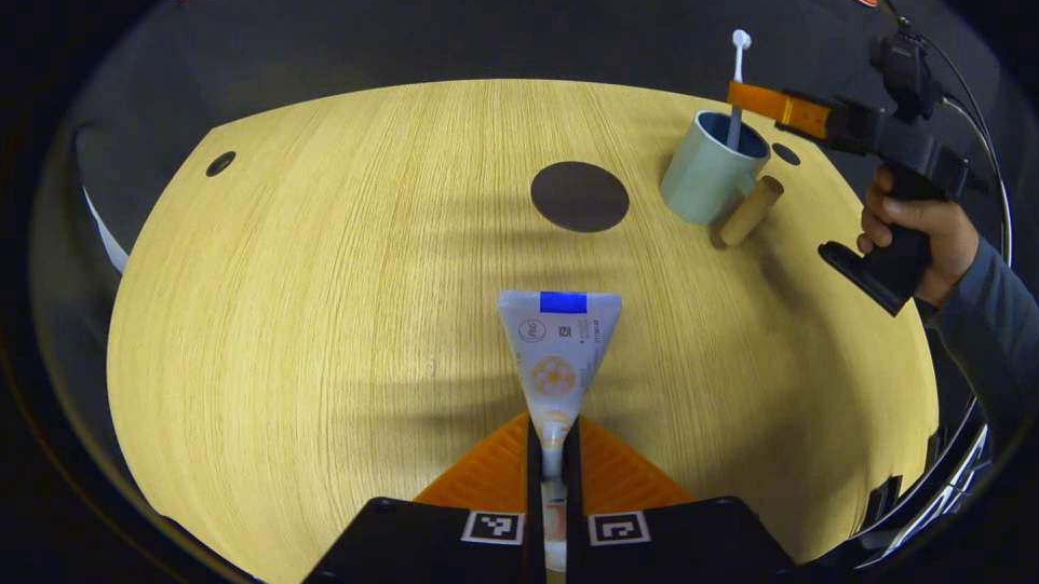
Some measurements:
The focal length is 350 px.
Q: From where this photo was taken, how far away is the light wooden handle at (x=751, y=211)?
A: ~29.1 centimeters
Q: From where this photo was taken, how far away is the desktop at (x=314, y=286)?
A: ~27.8 centimeters
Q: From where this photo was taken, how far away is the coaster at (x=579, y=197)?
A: ~37.2 centimeters
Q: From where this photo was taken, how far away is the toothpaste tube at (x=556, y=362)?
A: ~12.9 centimeters
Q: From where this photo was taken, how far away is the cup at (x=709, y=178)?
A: ~31.5 centimeters
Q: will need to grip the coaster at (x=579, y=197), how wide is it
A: ~11.1 centimeters
